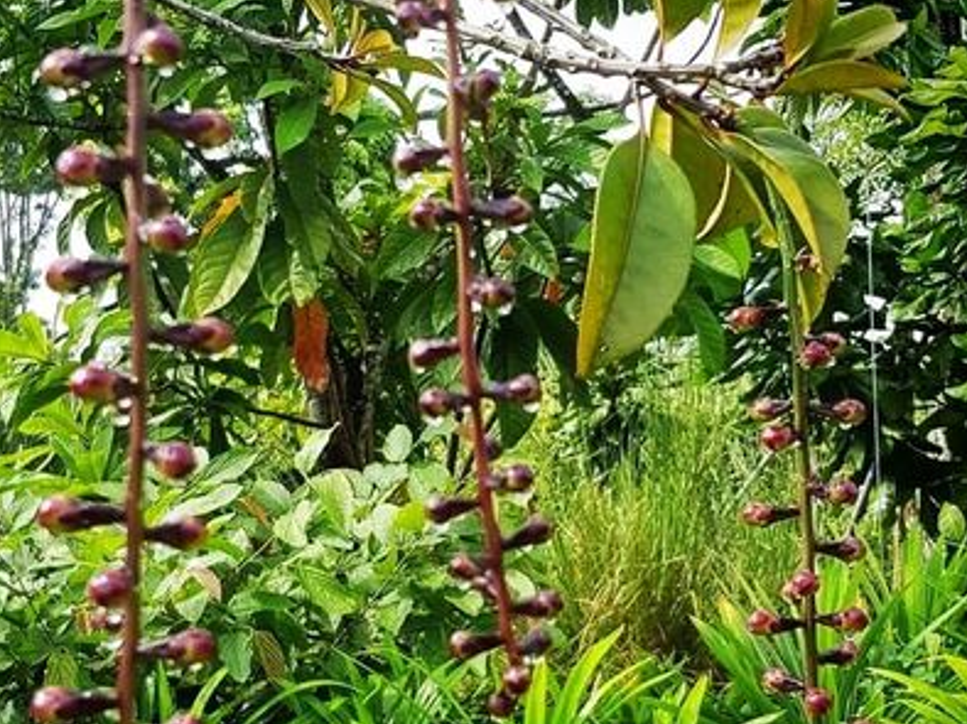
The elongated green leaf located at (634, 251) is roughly 2.1 in across.
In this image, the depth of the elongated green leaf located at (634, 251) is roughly 37.7 in.
